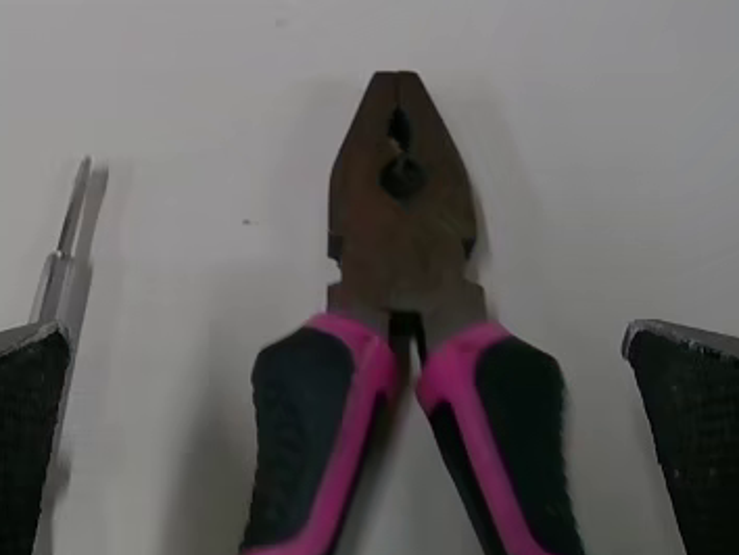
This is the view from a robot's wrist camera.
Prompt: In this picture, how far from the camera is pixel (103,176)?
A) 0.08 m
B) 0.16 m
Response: B)

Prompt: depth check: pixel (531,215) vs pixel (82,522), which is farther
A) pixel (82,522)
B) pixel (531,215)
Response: B)

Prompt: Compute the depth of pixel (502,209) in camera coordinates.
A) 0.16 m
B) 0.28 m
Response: A)

